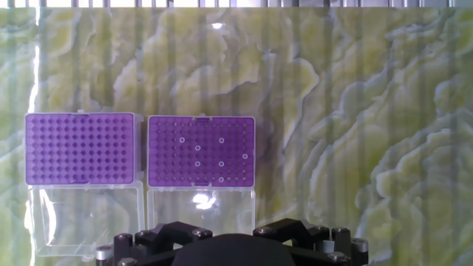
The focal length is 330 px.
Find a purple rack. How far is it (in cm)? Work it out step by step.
Position in the image: (201, 147)
Edges: (148, 151), (254, 151)
Size in the image = 254 - 148 = 106 px
Actual size ≈ 11.9 cm
Distance = focal length × actual size / size in the image = 330 × 11.9 / 106 = 37.0 cm
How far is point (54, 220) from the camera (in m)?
0.418
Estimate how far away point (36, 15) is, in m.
0.418
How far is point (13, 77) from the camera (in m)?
0.417
